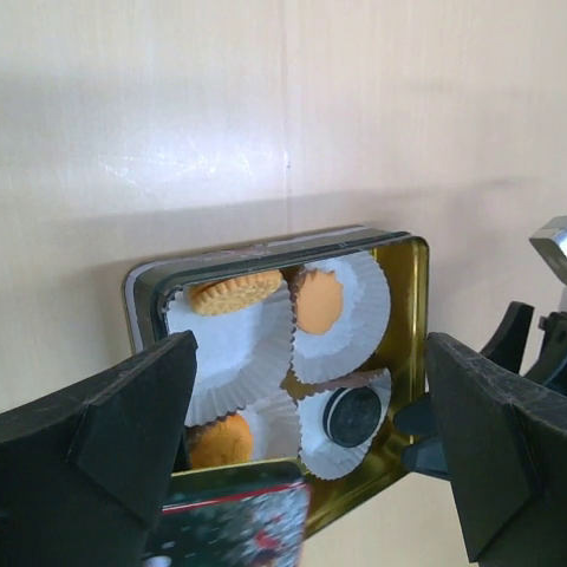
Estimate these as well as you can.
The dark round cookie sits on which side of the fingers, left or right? right
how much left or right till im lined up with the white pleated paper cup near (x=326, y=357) 0.5 centimetres to the right
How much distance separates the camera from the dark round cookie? roughly 31.4 centimetres
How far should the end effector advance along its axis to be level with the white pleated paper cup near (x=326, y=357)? roughly 7.2 centimetres
